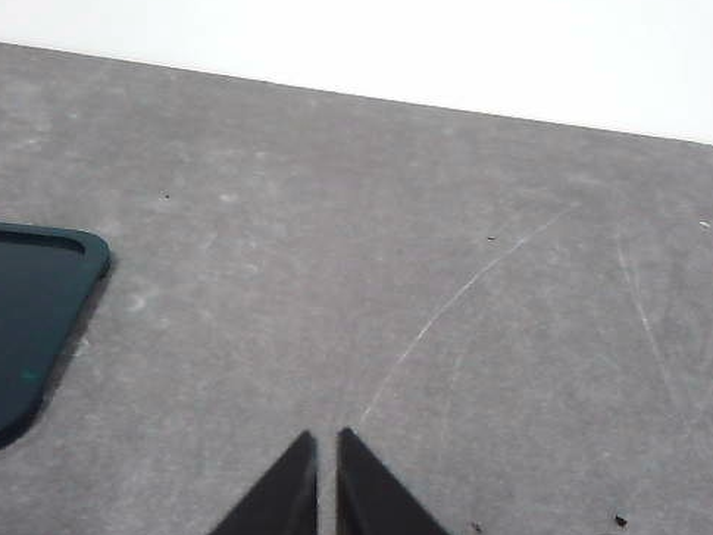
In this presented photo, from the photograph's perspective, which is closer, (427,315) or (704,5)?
(427,315)

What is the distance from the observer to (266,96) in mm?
659

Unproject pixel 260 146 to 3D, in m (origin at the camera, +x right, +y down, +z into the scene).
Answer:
(-0.079, -0.100, 0.548)

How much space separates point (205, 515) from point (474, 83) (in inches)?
22.00

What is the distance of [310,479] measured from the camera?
0.101 meters

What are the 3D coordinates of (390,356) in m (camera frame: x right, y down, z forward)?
(0.017, 0.046, 0.339)

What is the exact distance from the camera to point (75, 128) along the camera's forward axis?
1.678 ft

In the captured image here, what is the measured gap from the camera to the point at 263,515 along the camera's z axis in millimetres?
88

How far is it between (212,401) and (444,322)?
14.4cm

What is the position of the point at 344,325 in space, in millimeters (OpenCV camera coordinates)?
(-6, 31, 355)

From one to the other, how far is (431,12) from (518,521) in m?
0.521

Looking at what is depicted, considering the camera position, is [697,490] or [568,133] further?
[568,133]

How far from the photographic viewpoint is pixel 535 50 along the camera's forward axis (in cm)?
67.5

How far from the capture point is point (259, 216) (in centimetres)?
44.1

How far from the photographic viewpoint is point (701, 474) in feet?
1.002

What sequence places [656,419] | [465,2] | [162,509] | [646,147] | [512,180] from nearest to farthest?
[162,509], [656,419], [512,180], [465,2], [646,147]

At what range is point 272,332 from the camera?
338 mm

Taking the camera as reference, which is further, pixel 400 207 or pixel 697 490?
pixel 400 207

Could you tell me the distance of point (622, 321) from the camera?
408 millimetres

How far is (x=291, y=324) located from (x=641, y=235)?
0.306m

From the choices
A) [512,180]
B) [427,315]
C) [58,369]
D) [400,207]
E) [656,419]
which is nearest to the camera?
[58,369]

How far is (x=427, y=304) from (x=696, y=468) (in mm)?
154

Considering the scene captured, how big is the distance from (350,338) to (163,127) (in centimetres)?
29.8
